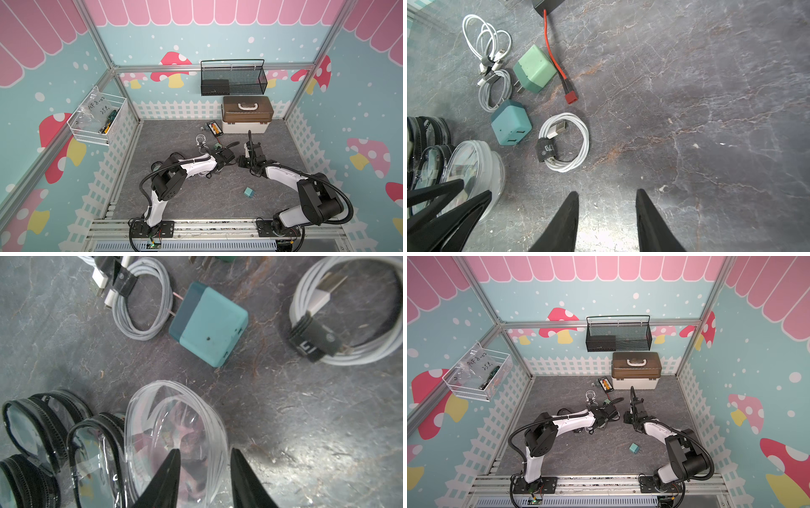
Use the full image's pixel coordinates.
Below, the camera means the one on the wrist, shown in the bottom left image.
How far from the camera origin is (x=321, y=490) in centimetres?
10.1

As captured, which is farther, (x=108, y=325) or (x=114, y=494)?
(x=108, y=325)

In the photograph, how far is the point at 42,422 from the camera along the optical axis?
0.144 metres

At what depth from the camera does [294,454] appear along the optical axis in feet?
0.345

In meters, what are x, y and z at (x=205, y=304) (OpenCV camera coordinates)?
(0.002, -0.046, 0.094)

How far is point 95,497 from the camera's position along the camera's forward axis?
13.1 cm

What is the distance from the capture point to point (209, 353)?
0.097 metres

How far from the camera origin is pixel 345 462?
0.313 ft

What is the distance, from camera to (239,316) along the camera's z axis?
0.090m

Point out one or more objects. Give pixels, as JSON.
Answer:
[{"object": "clear pouch", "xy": [165, 407]}]

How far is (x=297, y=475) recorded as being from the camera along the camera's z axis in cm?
10.5

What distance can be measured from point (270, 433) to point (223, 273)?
126 mm

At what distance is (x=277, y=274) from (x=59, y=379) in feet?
0.929

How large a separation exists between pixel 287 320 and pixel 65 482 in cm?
34.1

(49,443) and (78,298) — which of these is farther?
(78,298)

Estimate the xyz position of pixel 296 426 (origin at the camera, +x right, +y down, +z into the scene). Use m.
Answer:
(0.068, 0.033, 0.104)

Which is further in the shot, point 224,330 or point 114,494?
point 114,494

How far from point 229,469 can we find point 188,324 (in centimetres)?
11.7
